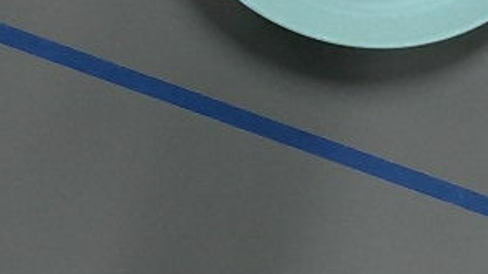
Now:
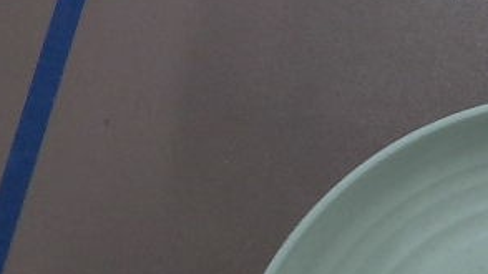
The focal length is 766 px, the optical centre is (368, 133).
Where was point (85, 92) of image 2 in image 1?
out of view
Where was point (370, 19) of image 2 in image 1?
out of view
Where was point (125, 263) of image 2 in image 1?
out of view
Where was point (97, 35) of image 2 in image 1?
out of view
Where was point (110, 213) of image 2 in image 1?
out of view
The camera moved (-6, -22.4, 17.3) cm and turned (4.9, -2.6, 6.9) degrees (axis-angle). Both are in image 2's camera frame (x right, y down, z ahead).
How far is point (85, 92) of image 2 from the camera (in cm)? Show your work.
Match in image 1: out of view, so can't triangulate
Depth ≈ 27.4 cm
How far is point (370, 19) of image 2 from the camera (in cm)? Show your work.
Match in image 1: out of view, so can't triangulate
Depth ≈ 27.7 cm
